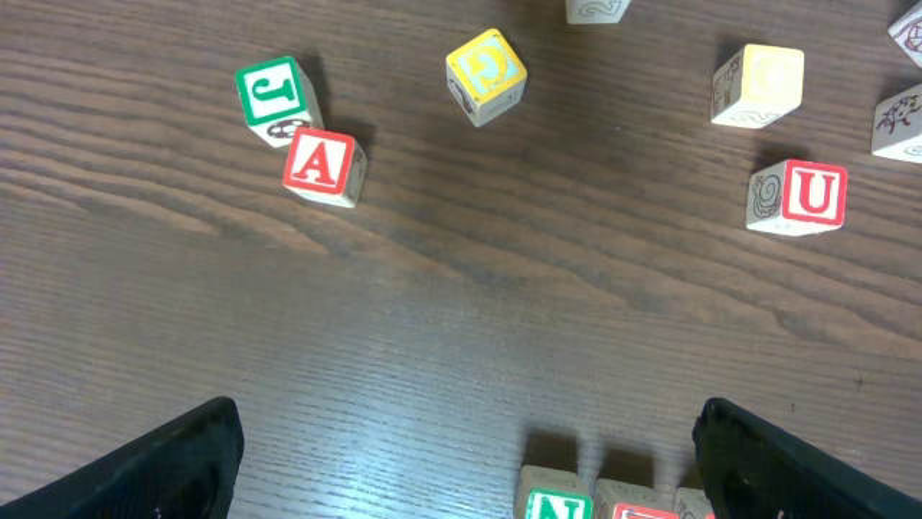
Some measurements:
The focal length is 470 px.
(1) Told to pick the object farther left in the photo, which should the robot choose: the red-bordered cube at x=327, y=160 or the yellow cube at x=759, y=78?
Solution: the red-bordered cube
(2) Where would you grab the yellow cube at x=759, y=78, its right or left side, to pull it in toward the middle of the image?
Solution: left
(3) Which side of the photo, bottom or top, should a crop start from so that the red-bordered cube at x=327, y=160 disappears before the yellow cube at x=759, y=78?
Solution: bottom
